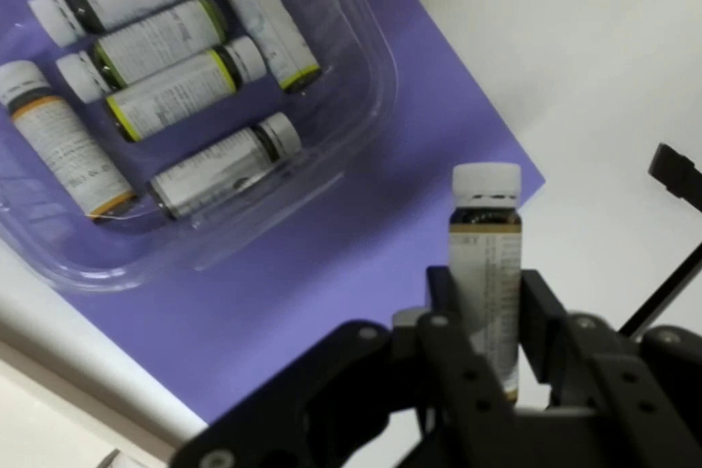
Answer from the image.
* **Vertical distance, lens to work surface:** 0.29 m.
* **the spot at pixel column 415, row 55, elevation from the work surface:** 0.00 m.
